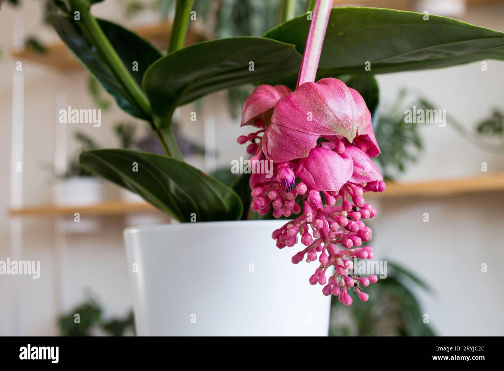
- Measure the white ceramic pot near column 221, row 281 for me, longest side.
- close to 16.4 centimeters
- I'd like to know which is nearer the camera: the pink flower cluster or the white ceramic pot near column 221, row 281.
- It's the pink flower cluster.
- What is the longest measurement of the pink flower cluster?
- Maybe 14.1 centimeters.
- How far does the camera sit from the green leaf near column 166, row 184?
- The green leaf near column 166, row 184 sits about 66.4 centimeters away.
